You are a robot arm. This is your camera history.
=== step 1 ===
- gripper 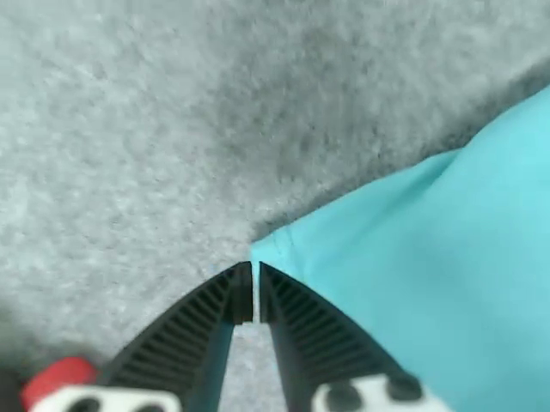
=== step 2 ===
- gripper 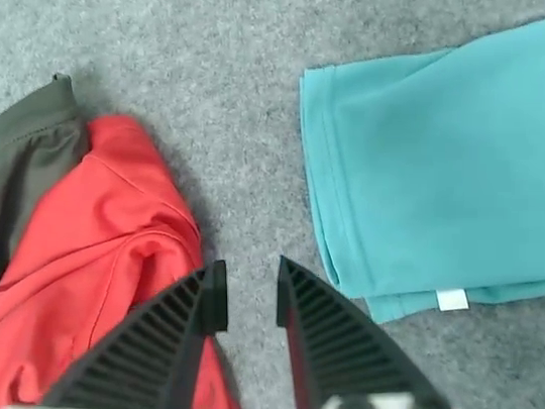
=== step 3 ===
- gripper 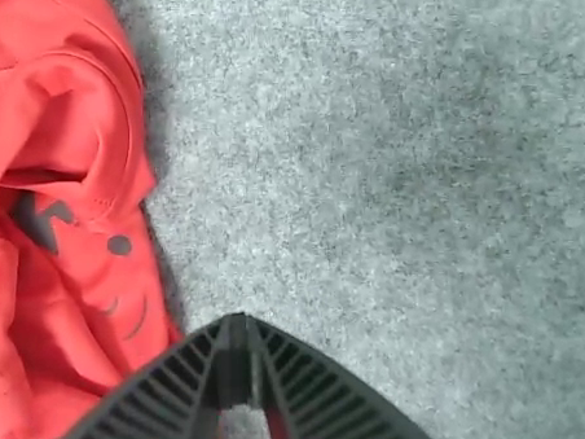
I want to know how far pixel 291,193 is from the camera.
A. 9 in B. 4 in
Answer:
A.
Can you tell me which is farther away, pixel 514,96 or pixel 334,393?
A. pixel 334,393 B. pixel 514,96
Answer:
B.
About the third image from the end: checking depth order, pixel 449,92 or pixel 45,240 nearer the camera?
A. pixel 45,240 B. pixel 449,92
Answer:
B.
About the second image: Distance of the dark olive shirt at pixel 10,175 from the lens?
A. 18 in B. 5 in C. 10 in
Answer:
C.
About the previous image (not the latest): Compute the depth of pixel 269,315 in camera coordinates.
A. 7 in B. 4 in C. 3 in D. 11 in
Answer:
D.
